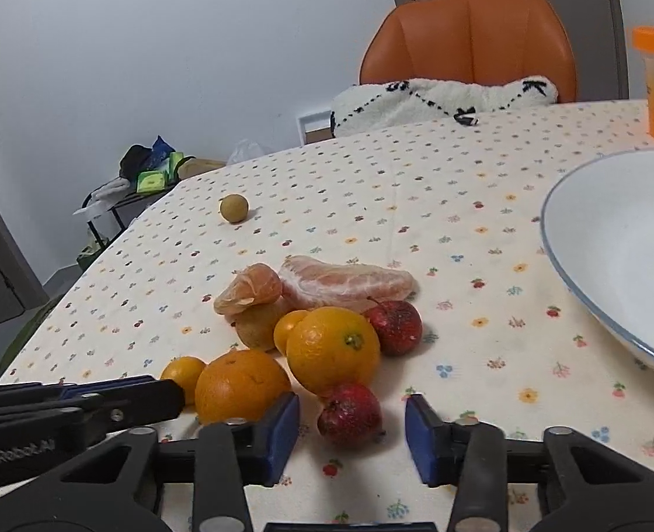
In this image, the depth of the spot at (389,312) is roughly 196 millimeters.
The distance of the spot at (587,205) from the spot at (400,2) is about 1532 millimeters.
The spot at (587,205) sits 206 millimeters from the camera.
The picture puts the spot at (400,2) at a depth of 1401 millimeters.
Looking through the camera, the spot at (591,234) is about 198 millimeters away.
In this image, the depth of the spot at (124,42) is roughly 1632 millimeters.
Along the camera's viewing axis, the spot at (233,459) is 77 millimeters out.
